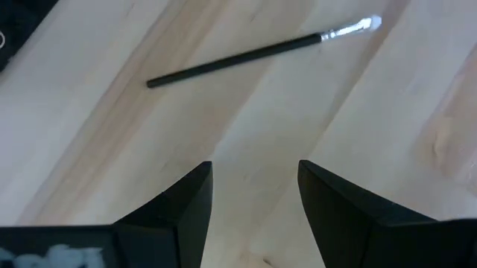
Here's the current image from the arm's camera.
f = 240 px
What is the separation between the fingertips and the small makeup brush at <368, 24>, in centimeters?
11.1
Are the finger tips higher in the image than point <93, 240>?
yes
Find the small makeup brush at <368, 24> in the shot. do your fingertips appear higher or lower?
lower
